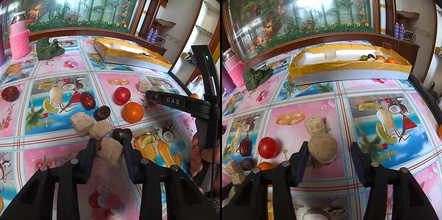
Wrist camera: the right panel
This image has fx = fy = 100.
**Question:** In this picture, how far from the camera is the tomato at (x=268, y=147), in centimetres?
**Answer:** Around 10.8 centimetres.

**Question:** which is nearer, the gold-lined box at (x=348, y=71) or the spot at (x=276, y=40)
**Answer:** The gold-lined box at (x=348, y=71).

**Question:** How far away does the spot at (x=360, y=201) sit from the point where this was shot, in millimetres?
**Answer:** Around 78 millimetres.

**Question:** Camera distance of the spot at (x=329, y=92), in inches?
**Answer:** Around 7.8 inches.

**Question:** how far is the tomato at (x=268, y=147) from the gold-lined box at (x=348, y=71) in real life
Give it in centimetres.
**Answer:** Around 19.3 centimetres.

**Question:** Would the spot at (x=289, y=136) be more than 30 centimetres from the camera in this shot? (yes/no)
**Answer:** No.

